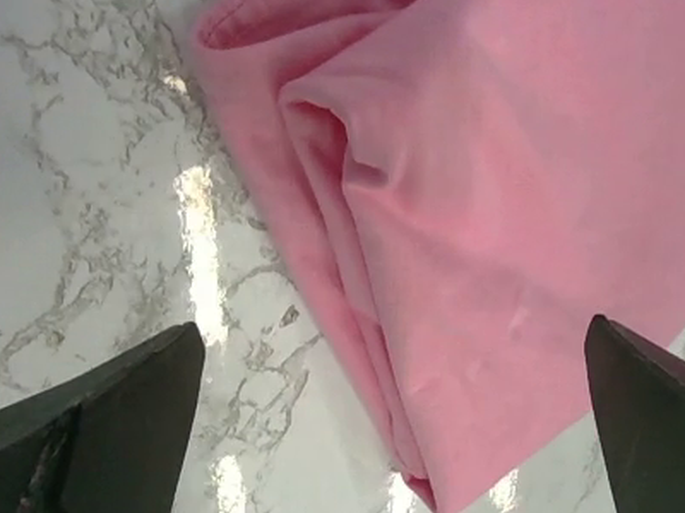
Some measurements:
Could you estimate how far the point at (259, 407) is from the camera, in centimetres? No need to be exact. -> ~24 centimetres
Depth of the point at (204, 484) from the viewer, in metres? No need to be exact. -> ~0.24 metres
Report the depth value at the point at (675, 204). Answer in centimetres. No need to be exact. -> ~28 centimetres
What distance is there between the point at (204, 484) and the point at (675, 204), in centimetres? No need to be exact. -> ~22 centimetres
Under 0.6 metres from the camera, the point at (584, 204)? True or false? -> true
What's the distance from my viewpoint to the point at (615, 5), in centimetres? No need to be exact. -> ~22 centimetres
